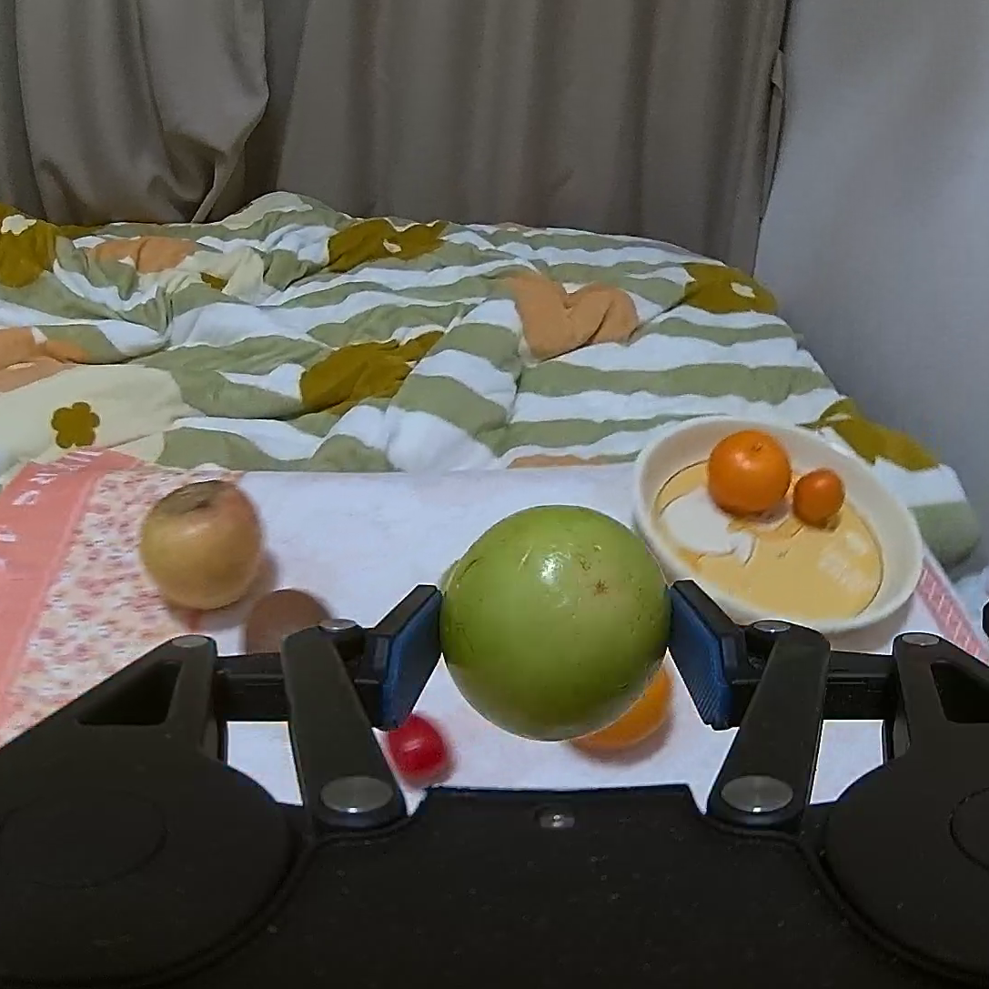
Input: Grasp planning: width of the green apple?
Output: About 4.5 centimetres, judging by the image.
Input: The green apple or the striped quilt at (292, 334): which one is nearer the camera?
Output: The green apple is closer.
